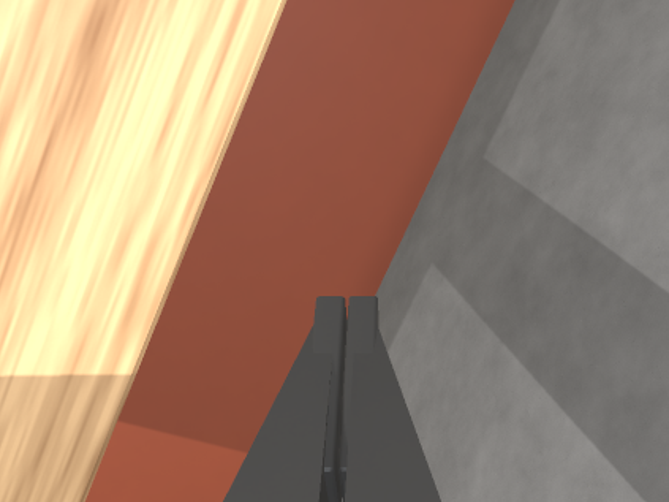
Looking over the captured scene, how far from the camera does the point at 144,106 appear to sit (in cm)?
27.0

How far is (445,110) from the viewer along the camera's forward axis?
0.914m

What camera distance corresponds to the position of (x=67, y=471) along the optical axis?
311mm

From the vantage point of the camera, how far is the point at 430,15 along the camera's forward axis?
0.873m

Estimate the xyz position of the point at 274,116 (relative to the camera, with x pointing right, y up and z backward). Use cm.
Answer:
(-7.3, 16.6, -88.0)

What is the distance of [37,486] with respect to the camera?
1.021 ft

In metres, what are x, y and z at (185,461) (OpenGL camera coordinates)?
(-0.209, -0.298, -1.011)

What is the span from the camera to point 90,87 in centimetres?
26.4

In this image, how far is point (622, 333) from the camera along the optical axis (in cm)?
49.6

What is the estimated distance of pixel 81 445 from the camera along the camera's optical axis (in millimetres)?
309

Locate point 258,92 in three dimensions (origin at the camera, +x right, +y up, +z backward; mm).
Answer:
(-91, 192, -868)

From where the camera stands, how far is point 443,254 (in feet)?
2.697
